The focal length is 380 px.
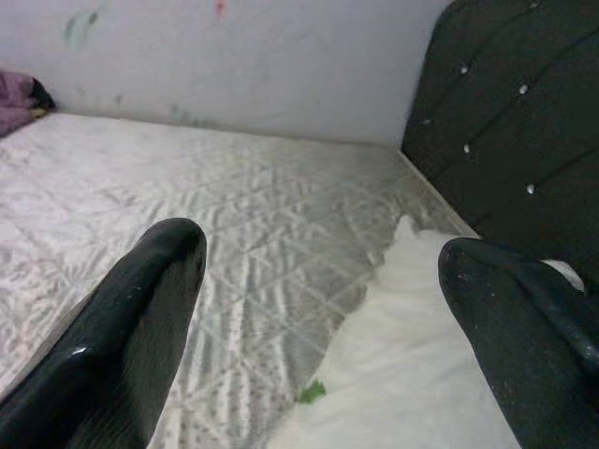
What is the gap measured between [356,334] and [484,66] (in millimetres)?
843

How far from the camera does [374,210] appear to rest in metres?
1.002

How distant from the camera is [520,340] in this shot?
7.2 cm

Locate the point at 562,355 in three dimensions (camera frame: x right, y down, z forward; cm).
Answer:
(4.3, 2.2, 6.2)

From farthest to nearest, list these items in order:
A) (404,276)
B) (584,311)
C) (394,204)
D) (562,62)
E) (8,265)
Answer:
(394,204) → (562,62) → (8,265) → (404,276) → (584,311)

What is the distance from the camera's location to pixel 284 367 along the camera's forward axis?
21.67 inches

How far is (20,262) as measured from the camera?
65.5 cm

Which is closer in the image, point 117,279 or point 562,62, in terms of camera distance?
point 117,279

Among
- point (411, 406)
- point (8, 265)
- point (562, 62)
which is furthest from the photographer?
point (562, 62)

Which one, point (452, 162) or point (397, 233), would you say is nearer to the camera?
point (397, 233)

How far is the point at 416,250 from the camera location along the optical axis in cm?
64.3

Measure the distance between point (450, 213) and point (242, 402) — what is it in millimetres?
783

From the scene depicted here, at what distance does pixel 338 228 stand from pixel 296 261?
179mm

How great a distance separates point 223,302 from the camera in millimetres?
641

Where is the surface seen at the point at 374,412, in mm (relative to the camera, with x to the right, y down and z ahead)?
(69, 177, 355)

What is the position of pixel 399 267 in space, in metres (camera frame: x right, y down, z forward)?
(0.156, 0.069, 0.602)

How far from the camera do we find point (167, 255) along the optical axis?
78 mm

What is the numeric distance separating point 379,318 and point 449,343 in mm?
90

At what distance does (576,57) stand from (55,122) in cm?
139.6

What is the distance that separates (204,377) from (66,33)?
4.008 feet

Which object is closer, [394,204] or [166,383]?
[166,383]

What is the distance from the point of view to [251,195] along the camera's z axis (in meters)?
0.973

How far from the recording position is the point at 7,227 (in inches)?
28.79
